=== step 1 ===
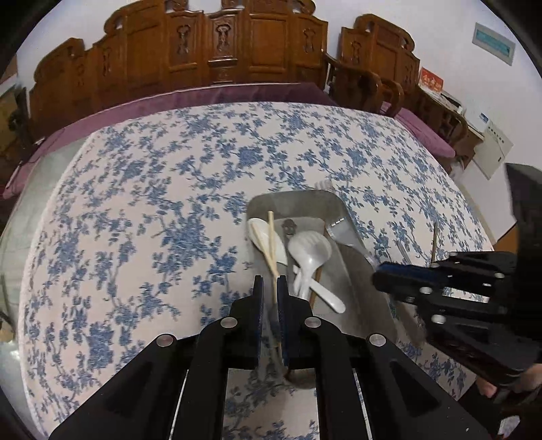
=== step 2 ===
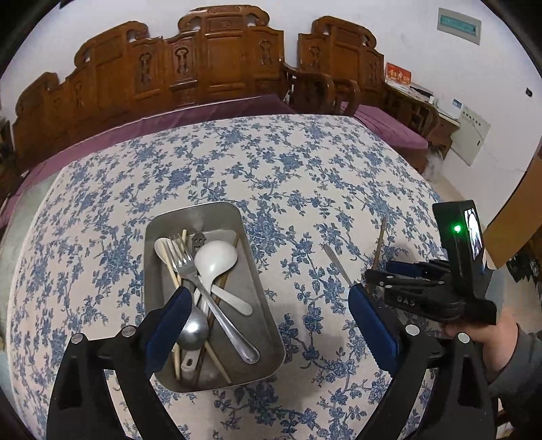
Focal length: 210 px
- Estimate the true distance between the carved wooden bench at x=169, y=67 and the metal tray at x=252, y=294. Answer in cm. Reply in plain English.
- The distance separating the carved wooden bench at x=169, y=67 and the metal tray at x=252, y=294 is roughly 125.8 centimetres.
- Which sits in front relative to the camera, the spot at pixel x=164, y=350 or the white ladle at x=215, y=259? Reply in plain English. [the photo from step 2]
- Of the two, the spot at pixel x=164, y=350 and the white ladle at x=215, y=259, the one nearest the camera is the spot at pixel x=164, y=350.
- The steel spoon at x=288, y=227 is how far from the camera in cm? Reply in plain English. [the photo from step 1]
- The depth of the steel spoon at x=288, y=227 is 28.0 centimetres.
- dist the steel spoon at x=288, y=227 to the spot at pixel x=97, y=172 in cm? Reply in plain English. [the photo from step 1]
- From the steel spoon at x=288, y=227 to the spot at pixel x=97, y=172 it is 41.7 centimetres.
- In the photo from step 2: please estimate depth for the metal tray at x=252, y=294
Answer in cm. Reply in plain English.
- The camera is separated from the metal tray at x=252, y=294 by 24.2 centimetres.
